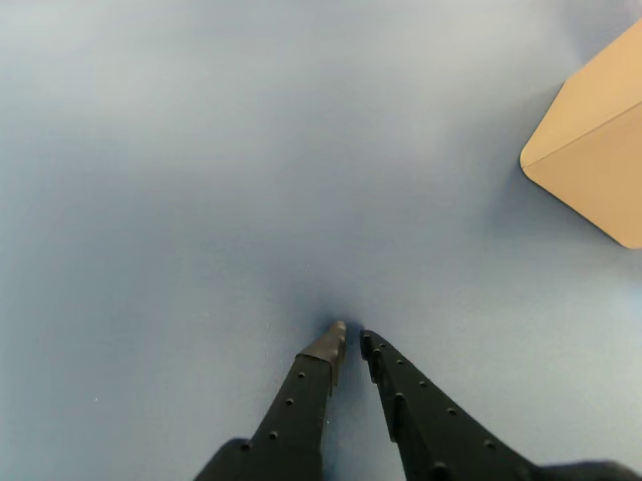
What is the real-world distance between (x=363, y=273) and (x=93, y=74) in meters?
0.186

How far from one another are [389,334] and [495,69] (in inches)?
6.25

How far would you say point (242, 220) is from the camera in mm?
129

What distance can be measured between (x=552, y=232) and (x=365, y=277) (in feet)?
0.338

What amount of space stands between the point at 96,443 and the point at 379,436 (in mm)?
142

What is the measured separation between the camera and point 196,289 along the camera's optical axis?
0.126 meters

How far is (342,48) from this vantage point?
0.139 m

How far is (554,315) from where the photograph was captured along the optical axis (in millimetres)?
127

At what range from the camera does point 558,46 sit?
0.140 m

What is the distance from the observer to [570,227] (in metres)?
0.131

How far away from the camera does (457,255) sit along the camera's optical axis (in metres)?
0.129

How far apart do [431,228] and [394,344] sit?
63 millimetres

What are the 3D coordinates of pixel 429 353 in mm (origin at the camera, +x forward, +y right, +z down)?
(126, 59, 58)

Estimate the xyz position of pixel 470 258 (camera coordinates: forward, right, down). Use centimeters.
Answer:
(12.9, 8.2, 0.9)

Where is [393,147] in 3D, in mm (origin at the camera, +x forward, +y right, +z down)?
(133, 43, -50)

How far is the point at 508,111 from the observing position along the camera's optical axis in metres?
0.135

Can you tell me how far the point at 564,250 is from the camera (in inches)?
5.11

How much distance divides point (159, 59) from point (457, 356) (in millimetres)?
227
